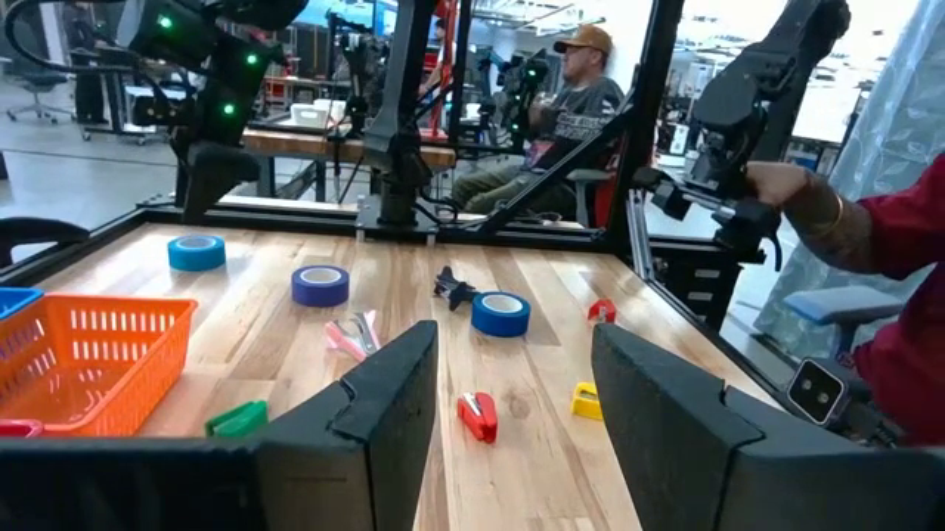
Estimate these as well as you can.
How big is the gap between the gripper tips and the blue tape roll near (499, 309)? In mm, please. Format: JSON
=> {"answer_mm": 418}
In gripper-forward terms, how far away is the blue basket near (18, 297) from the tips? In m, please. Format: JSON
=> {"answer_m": 0.221}
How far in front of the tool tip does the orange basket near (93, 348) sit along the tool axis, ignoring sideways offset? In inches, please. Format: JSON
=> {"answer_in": 9.1}
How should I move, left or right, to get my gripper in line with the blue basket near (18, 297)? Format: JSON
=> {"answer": "left"}
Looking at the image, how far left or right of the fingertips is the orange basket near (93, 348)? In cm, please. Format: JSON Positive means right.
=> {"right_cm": -31.3}
